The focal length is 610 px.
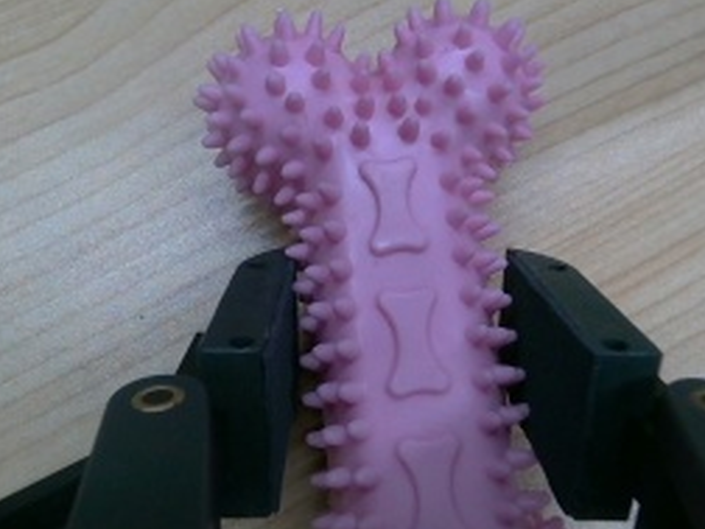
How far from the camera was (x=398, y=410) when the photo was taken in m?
0.075

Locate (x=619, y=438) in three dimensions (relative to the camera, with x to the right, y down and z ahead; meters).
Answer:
(0.032, 0.021, 0.072)

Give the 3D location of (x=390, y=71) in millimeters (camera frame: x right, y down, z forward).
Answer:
(5, -28, 87)

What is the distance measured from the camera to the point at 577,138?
0.127m

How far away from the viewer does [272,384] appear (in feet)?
0.244

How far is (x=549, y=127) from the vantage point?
0.127 m

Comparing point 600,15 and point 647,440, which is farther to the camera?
point 600,15

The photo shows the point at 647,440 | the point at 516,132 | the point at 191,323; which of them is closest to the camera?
the point at 647,440

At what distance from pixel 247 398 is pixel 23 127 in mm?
91

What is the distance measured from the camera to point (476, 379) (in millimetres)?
77

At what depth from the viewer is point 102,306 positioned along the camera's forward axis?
0.384ft

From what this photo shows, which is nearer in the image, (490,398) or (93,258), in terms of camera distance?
(490,398)

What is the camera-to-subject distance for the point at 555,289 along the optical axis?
0.084 m

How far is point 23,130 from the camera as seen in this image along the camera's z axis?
12.6cm

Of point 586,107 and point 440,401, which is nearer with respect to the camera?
point 440,401

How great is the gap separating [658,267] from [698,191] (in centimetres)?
1.9

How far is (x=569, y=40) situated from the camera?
13.2cm

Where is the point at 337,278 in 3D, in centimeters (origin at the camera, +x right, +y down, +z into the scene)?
(-0.2, 0.2, 8.1)

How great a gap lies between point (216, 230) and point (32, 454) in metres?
0.054

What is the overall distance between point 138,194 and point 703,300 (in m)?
0.113

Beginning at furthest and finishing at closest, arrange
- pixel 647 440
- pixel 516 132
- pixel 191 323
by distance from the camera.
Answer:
pixel 191 323 > pixel 516 132 > pixel 647 440
